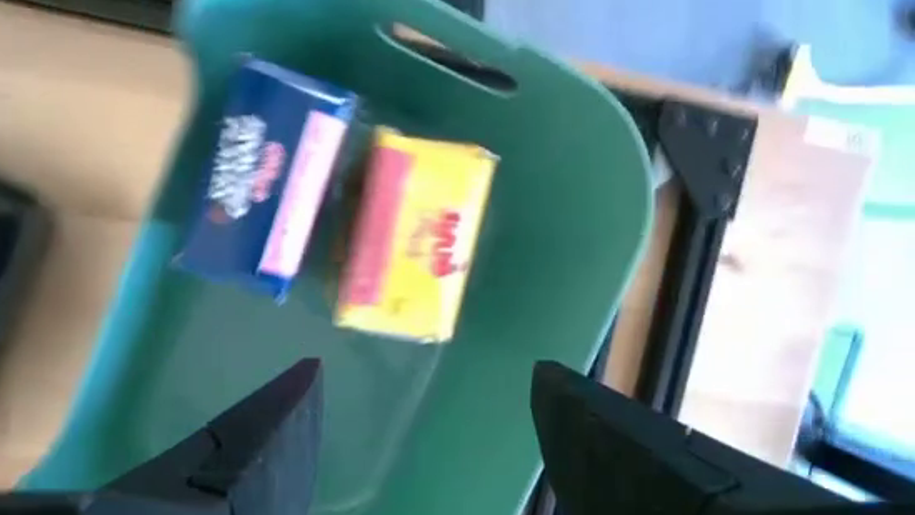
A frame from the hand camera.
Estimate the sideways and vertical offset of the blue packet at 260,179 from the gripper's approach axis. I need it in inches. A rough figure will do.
Left by 2 in; up by 1 in.
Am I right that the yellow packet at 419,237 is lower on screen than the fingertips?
No.
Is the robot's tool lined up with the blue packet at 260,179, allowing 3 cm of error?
No.
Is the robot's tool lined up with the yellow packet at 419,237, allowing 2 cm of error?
Yes.
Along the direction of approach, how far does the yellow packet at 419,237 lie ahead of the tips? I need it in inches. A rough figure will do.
3 in.
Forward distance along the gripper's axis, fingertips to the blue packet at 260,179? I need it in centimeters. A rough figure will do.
8 cm.
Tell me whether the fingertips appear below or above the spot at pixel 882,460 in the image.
Above.
